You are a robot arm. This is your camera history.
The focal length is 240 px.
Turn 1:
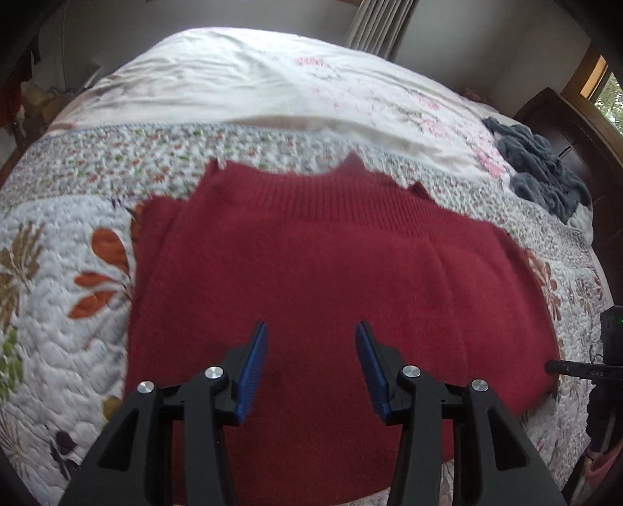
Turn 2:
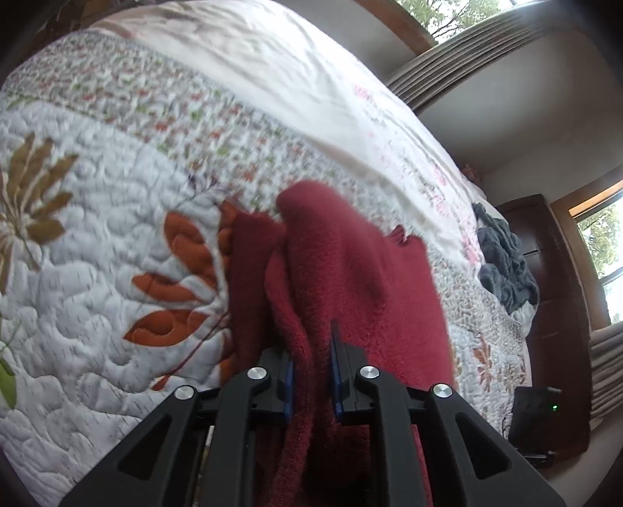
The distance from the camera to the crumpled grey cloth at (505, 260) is 764 millimetres.
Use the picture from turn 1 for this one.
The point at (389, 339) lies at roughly 163 millimetres from the camera.
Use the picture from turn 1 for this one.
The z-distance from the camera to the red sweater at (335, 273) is 187 millimetres.
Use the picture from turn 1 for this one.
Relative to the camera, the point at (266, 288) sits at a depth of 168 millimetres.
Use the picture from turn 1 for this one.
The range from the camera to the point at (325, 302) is 171 millimetres.
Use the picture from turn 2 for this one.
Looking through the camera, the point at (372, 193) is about 345 millimetres away.
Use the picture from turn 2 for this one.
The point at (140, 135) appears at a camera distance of 127 millimetres.
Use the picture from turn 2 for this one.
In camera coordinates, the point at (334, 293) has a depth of 115 millimetres.
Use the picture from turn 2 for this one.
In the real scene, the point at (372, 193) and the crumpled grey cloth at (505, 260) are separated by 835 millimetres, point to point.
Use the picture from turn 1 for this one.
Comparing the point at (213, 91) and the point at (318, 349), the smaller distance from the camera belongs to the point at (318, 349).
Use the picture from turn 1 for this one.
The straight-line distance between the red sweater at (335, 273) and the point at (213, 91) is 431 millimetres.
